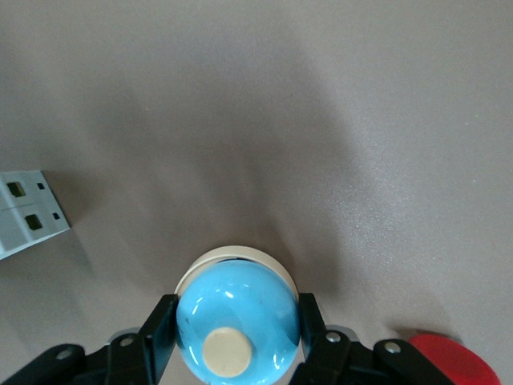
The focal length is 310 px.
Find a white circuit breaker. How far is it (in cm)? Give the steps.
Location: (33, 218)
Edge pixels: (3, 173), (35, 243)
Span in pixels = sqrt((35 - 3)^2 + (243 - 173)^2) = 77 px
Actual span: about 3.6 cm
Depth = focal length * actual span / span in pixels = 310 * 3.6 / 77 = 14.5 cm
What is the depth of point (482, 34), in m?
0.135
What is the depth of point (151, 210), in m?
0.162
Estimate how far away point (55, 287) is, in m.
0.175
